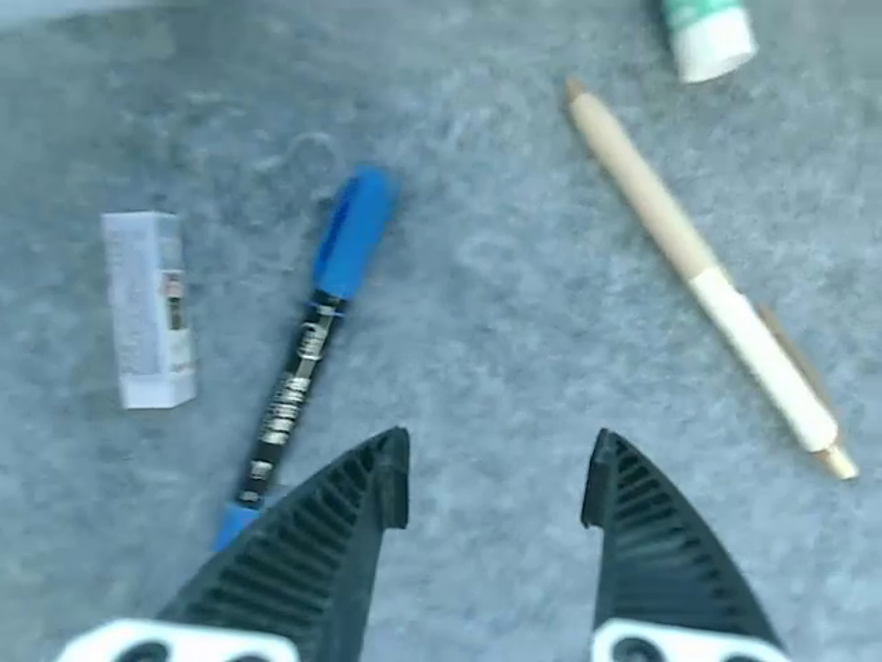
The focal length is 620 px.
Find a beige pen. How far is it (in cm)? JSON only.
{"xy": [703, 297], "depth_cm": 18.7}
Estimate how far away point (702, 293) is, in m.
0.187
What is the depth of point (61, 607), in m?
0.217
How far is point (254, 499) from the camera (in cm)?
20.0
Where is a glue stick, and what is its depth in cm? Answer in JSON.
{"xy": [706, 29], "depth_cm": 17.4}
